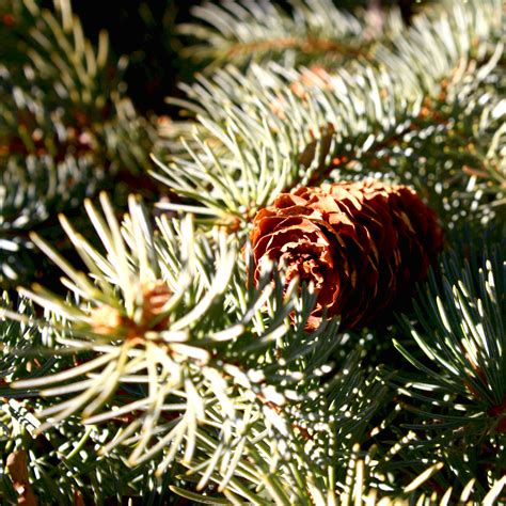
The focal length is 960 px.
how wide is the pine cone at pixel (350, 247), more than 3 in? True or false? false
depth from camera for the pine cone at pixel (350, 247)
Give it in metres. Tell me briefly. Measured from the camera, the pine cone at pixel (350, 247) is 0.257 m away.
